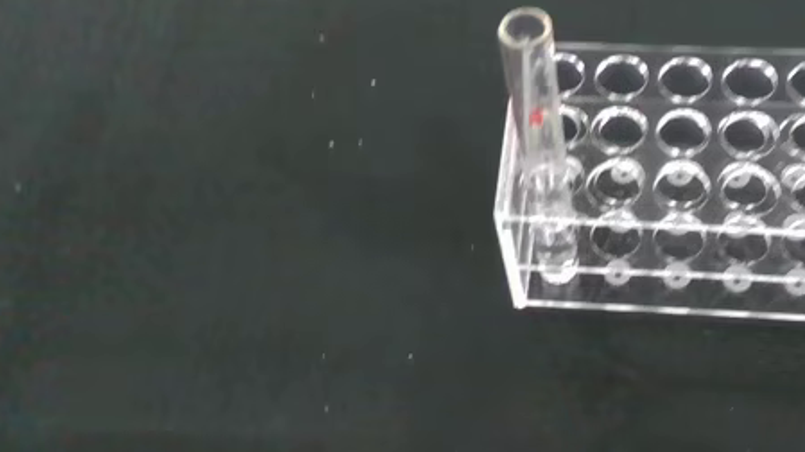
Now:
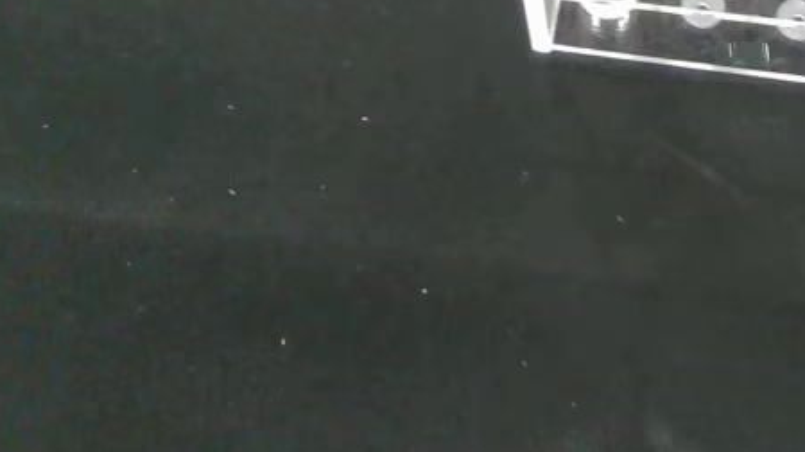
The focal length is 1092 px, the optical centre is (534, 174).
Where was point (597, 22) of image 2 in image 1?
[554, 284]
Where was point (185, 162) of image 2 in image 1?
[295, 395]
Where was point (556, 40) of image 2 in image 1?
[529, 297]
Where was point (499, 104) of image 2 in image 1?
[495, 341]
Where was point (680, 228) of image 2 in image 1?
[616, 409]
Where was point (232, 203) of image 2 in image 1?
[327, 418]
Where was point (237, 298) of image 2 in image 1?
out of view
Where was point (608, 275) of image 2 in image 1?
[573, 443]
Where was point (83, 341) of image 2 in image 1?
out of view
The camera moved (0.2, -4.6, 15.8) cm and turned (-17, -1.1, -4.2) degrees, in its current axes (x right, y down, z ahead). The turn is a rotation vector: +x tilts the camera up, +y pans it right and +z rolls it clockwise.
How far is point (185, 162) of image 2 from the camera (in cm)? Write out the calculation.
Same point in image 1: (295, 395)
Lens distortion: small
Corrected for the turn = (295, 395) rotated by (17, 1.1, 4.2) degrees = (317, 51)
Shift in x = 317 - 185 = 132 px
Pixels from centre = 317 - 534 = -217 px
Depth = (focal length * move right - pixels from centre * move ahead) / shift = (1092 * 0.2 - (-217) * 15.8) / 132 = (218.4 - (-3428.6)) / 132 = 3647 / 132 = 27.6 cm
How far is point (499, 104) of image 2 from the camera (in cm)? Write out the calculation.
Same point in image 1: (495, 341)
Lens distortion: small
Corrected for the turn = (495, 341) rotated by (17, 1.1, 4.2) degrees = (516, 12)
Shift in y = 12 - 104 = -92 px
Pixels from centre = 12 - 174 = -162 px
Depth = (focal length * move down - pixels from centre * move ahead) / shift = (1092 * (-4.6) - (-162) * 15.8) / (-92) = (-5023.2 - (-2559.6)) / (-92) = -2463.6 / (-92) = 26.8 cm
